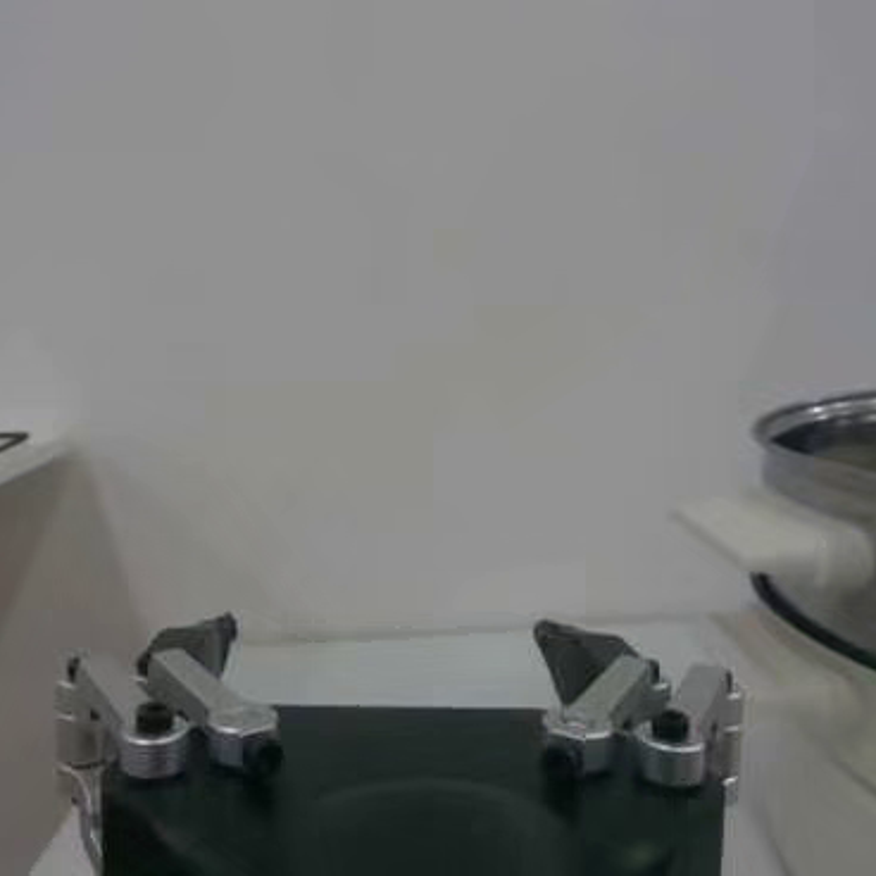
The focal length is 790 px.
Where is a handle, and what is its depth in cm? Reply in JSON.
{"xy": [789, 543], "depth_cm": 30.3}
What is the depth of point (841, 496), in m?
0.305
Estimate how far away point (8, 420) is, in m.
0.707
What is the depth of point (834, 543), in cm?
29.7
